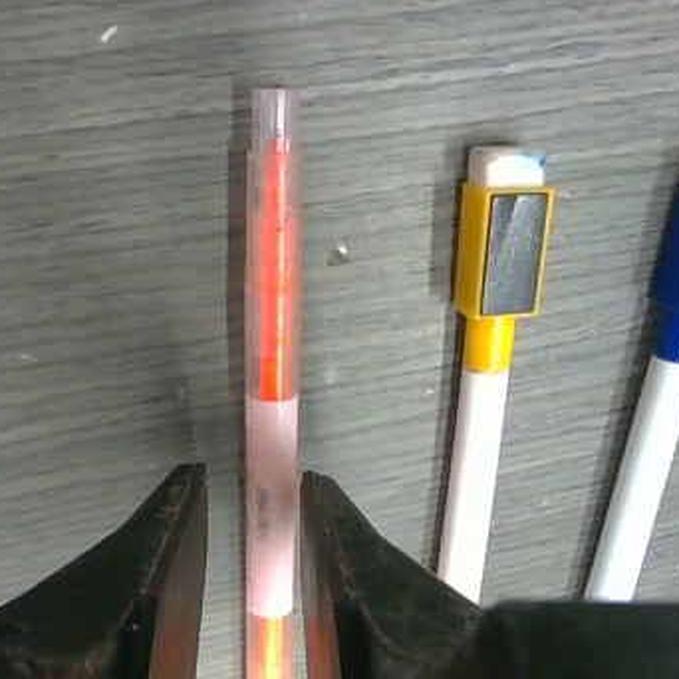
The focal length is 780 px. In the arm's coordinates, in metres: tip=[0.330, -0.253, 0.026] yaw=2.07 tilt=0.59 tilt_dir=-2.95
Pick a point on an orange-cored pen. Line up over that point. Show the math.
Orange-cored pen: pixel (271, 407)
Where the gripper would land: (247, 482)
Error right in the picture ≈ 0.004 m
Error up in the picture ≈ 0.016 m
Picture right, in the arm's axes = (cos(yaw), sin(yaw)) = (cos(2.07), sin(2.07)) = (-0.479, 0.878)
Picture up, in the arm's axes = (-sin(yaw), cos(yaw)) = (-0.878, -0.479)
Move = error right × picture right + error up × picture up = 0.004 × (-0.479, 0.878) + 0.016 × (-0.878, -0.479) = (-0.016, -0.004) m
Target = tip + move = (0.330, -0.253) + (-0.016, -0.004) = (0.314, -0.257) m
Length of the move = √((-0.016)² + (-0.004)²) = 0.016 m
Lined up to begin with (within 0.02 m)? 0.016 < 0.02, so yes
